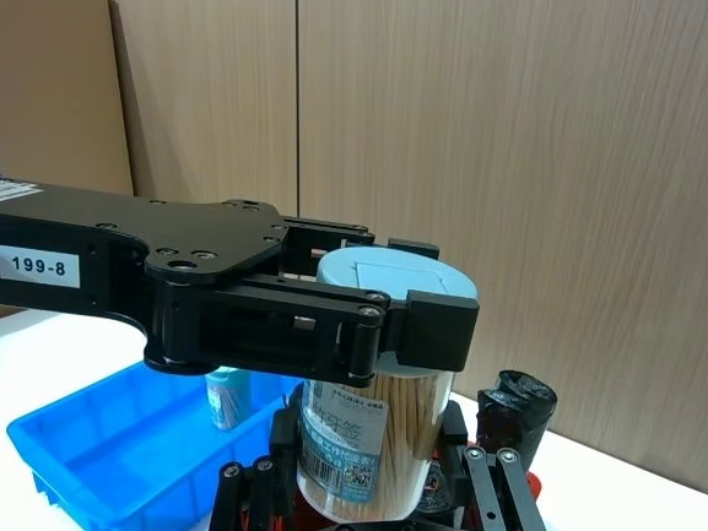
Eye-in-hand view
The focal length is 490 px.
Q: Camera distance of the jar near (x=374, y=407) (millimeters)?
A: 125 millimetres.
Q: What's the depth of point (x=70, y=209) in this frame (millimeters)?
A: I'd say 130 millimetres.
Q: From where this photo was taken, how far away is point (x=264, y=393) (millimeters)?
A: 561 millimetres, roughly.
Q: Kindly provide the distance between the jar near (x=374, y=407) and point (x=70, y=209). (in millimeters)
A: Somewhere around 97 millimetres.
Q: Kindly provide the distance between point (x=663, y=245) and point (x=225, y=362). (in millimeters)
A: It's about 462 millimetres.
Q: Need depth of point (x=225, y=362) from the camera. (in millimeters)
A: The depth is 111 millimetres.
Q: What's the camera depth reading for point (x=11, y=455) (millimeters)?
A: The depth is 497 millimetres.
